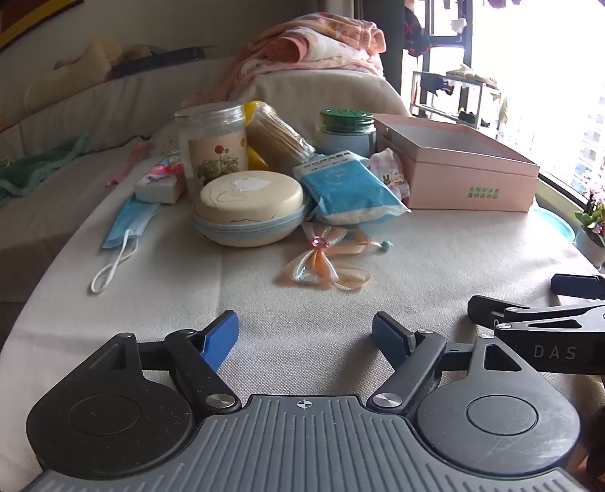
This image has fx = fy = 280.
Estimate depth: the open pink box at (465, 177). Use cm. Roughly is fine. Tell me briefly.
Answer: 26cm, roughly.
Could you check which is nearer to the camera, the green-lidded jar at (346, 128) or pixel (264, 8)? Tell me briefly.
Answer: The green-lidded jar at (346, 128) is closer to the camera.
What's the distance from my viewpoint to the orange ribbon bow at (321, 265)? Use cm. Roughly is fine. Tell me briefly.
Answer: About 20cm from the camera.
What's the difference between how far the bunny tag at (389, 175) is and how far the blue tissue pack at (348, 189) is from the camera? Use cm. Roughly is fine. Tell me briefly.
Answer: Something like 4cm.
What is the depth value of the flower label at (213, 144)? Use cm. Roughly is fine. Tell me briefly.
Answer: The depth is 25cm.
